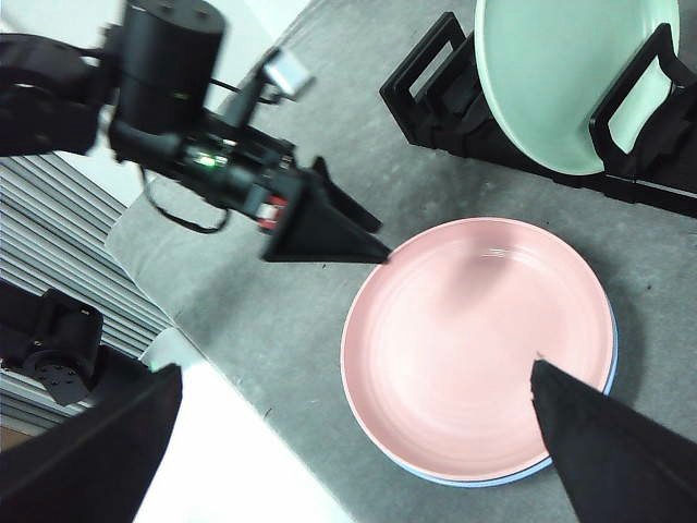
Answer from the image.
Query: If the image were mirrored left to right before planning, on which side, left or right, would the pink plate at pixel column 480, row 296 appear?
Result: left
Query: Would you be wrong to say the pink plate at pixel column 480, row 296 is in neither the centre nor the right of the picture?
Result: yes
